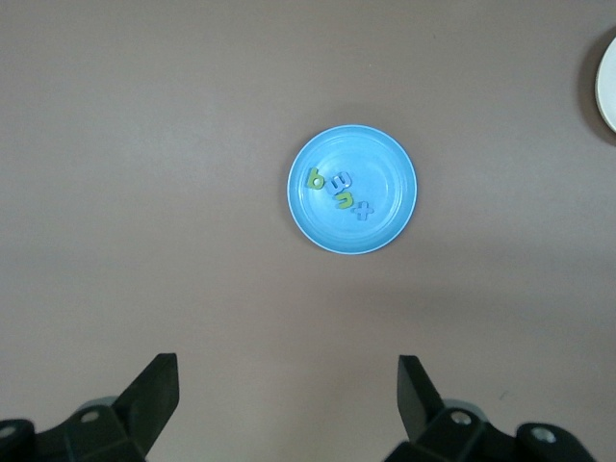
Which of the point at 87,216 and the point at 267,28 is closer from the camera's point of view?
the point at 267,28

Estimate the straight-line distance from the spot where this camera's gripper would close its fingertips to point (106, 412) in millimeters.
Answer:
76

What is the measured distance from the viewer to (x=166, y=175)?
0.603 metres

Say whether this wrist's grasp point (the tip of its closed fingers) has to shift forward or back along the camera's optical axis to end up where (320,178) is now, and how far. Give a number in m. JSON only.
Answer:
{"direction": "forward", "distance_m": 0.427}

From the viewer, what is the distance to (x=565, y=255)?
0.607 metres

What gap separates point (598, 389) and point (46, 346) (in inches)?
37.38

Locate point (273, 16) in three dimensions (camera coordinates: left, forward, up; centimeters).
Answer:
(5.7, 57.1, 33.7)

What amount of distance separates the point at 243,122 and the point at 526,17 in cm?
46.2

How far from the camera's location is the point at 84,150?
0.601 metres

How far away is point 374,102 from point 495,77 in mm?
190

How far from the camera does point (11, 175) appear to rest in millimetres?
608

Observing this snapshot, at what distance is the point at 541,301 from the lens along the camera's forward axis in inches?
24.25

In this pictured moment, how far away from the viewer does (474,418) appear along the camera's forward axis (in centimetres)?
10.3

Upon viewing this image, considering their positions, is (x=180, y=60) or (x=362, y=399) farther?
(x=362, y=399)

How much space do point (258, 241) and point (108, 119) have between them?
1.014ft

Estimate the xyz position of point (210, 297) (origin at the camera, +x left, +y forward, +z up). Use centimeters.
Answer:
(16.9, 62.6, -10.5)

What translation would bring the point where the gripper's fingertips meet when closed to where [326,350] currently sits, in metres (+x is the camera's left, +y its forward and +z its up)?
(-0.037, 0.468, -0.134)

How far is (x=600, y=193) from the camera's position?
0.595 m

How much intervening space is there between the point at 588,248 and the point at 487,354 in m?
0.239

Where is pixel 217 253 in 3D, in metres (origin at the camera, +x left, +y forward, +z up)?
(0.155, 0.617, -0.031)

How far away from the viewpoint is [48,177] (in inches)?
23.89

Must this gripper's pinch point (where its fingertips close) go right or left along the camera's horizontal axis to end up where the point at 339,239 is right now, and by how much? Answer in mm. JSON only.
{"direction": "right", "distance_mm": 55}

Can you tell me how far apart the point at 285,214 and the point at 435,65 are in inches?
12.98

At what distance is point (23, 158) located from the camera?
60.4 centimetres
